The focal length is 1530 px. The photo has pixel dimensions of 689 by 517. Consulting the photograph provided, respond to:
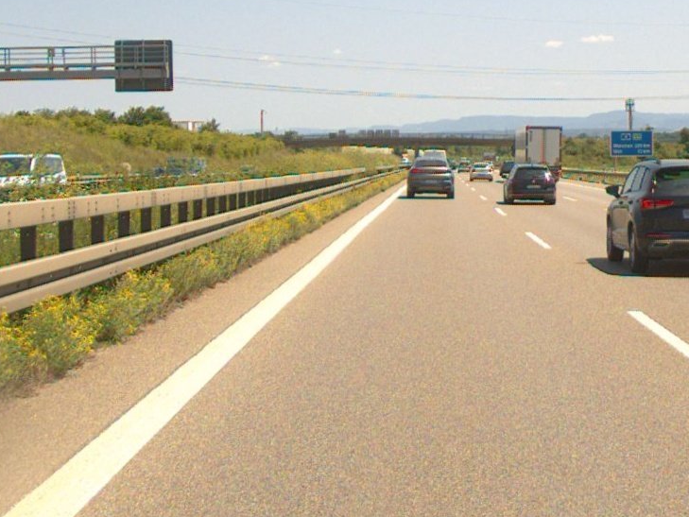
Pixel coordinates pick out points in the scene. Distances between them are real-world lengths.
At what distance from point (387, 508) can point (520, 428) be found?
233 centimetres

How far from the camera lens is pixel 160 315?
14.5 metres

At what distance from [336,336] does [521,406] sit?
4163mm

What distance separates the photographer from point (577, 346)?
43.6ft

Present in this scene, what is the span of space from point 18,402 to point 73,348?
1.20 m

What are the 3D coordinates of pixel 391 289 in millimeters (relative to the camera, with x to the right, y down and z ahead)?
(601, 371, 19330)

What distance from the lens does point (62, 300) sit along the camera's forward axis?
12.2m

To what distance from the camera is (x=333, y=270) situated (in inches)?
881

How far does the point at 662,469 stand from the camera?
7.91 m

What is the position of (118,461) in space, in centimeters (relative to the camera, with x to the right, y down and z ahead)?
(-117, 101, 817)

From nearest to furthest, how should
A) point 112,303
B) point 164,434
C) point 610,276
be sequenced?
point 164,434
point 112,303
point 610,276

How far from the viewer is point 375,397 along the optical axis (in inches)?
406

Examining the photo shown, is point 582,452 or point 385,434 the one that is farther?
point 385,434

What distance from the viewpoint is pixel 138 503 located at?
284 inches

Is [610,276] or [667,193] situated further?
[610,276]

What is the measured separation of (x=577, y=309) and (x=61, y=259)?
224 inches

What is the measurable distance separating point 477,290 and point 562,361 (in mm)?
6931

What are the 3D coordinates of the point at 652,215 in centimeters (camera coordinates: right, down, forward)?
(402, -54, 1970)

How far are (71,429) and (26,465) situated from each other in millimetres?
998

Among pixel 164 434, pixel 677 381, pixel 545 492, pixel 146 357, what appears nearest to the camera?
pixel 545 492

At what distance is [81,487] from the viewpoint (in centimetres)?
754

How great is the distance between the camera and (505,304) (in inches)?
676

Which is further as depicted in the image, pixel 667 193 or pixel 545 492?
pixel 667 193
